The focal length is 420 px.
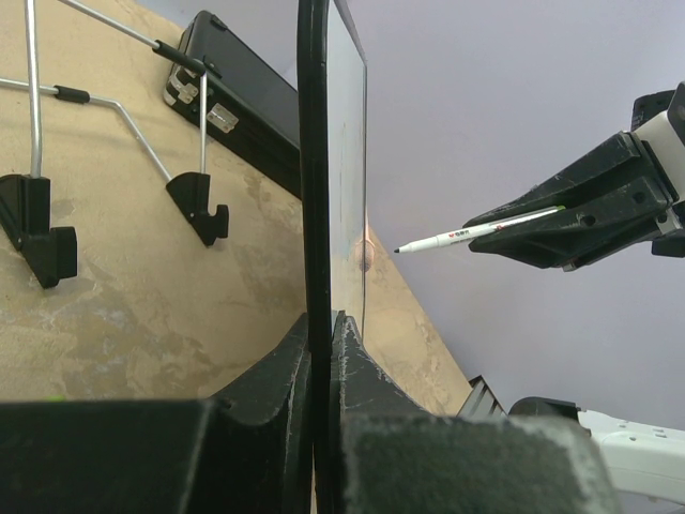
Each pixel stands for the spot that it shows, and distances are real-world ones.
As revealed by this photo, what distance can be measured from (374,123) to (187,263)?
54.9 centimetres

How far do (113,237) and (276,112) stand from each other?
316 mm

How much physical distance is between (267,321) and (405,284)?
0.389m

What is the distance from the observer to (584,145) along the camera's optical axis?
2.099 feet

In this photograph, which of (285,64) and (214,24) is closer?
(214,24)

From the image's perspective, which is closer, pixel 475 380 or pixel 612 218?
pixel 612 218

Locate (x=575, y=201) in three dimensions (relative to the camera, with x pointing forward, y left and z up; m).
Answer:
(0.307, -0.167, 0.043)

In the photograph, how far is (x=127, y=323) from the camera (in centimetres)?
28.3

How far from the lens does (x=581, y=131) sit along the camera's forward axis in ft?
2.105

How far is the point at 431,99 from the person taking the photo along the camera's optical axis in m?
0.747

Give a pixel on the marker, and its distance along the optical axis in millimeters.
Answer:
(470, 231), 311 millimeters

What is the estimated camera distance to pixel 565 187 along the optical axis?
0.299 m

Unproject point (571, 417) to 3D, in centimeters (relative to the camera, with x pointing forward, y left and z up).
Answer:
(41.5, -22.2, -15.7)

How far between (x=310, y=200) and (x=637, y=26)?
733 mm

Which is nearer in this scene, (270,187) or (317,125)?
(317,125)

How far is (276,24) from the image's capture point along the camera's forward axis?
765mm

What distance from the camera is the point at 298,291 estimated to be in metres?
0.466

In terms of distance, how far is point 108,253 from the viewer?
11.91 inches
